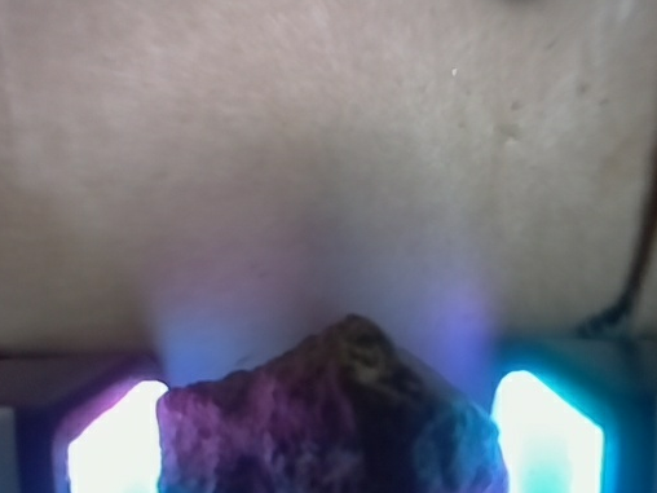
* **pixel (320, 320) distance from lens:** 6 centimeters
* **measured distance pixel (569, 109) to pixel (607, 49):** 1 centimeter
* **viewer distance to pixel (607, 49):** 5 centimeters
